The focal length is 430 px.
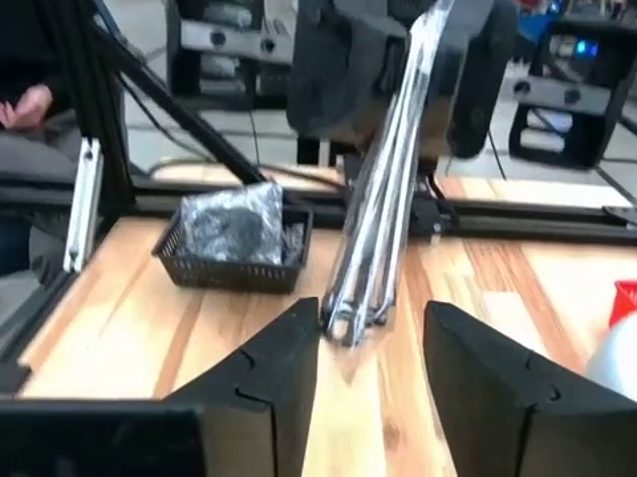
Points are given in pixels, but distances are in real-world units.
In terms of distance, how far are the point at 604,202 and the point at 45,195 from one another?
2.707ft

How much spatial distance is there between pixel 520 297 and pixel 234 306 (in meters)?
0.323

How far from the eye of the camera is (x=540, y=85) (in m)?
0.168

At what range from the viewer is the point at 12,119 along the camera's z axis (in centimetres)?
105.7

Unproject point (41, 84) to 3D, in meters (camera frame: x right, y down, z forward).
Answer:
(-0.718, -0.402, 1.132)

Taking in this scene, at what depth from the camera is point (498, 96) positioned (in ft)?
0.515

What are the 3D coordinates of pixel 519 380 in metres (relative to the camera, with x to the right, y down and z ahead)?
(0.030, 0.021, 0.063)

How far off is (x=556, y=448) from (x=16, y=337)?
47.0cm

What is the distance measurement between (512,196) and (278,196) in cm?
40.4

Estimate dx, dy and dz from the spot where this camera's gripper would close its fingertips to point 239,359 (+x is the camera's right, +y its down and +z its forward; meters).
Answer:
(-0.027, 0.001, -0.038)

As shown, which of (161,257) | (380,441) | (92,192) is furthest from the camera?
(92,192)

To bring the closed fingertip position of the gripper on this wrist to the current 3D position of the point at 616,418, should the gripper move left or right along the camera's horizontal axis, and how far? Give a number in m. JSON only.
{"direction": "right", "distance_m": 0.017}

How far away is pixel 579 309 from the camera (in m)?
0.475

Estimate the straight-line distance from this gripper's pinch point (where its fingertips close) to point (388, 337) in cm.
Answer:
33.5

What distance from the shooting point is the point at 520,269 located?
1.733ft

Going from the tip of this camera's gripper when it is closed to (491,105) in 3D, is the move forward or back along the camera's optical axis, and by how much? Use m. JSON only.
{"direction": "forward", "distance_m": 0.049}

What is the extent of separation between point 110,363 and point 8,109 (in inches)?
38.81

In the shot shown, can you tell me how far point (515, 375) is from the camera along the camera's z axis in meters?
0.065

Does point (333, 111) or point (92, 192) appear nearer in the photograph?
point (333, 111)

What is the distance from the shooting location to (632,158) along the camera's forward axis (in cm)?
309.5

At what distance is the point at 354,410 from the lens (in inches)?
14.22

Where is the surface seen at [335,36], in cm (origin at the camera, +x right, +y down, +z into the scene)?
(0.6, -7.1, 15.1)

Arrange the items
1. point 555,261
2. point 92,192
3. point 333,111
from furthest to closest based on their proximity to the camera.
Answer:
point 555,261 > point 92,192 > point 333,111

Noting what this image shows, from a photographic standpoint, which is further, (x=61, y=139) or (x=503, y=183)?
(x=61, y=139)

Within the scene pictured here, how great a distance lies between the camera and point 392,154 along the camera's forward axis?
115mm

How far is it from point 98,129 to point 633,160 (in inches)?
144.57
